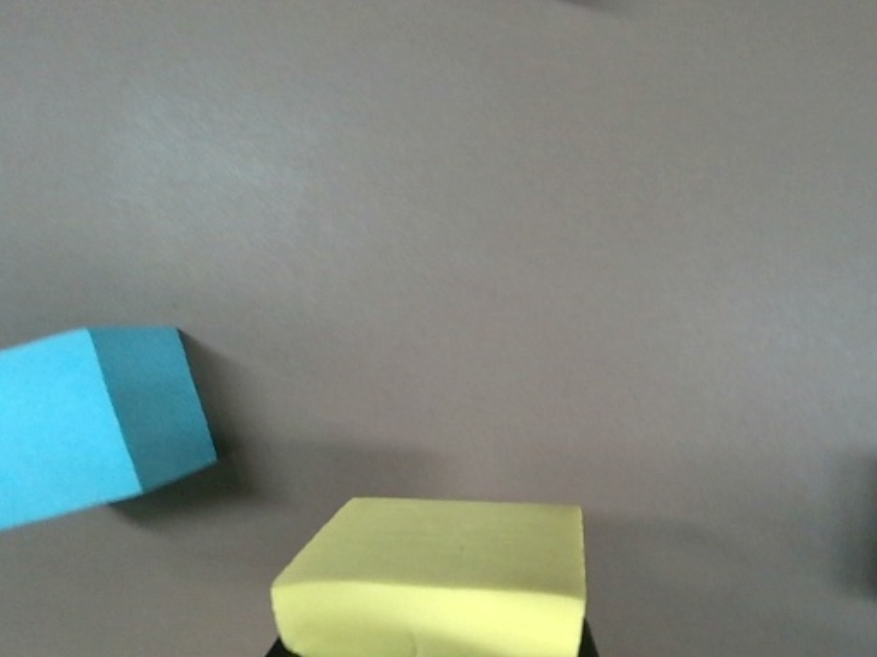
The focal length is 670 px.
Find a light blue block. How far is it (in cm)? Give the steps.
Position in the image: (72, 421)
Edge pixels: (50, 337), (97, 505)
Size in the image = sqrt((97 - 50)^2 + (505 - 337)^2) = 174 px
Physical size ≈ 5.9 cm
Distance from the camera = focal length * physical size / size in the image = 670 * 5.9 / 174 = 22.7 cm
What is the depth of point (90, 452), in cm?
22.6
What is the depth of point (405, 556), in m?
0.14
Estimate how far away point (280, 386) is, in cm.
28.0
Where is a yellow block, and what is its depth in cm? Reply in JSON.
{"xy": [435, 637], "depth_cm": 12.8}
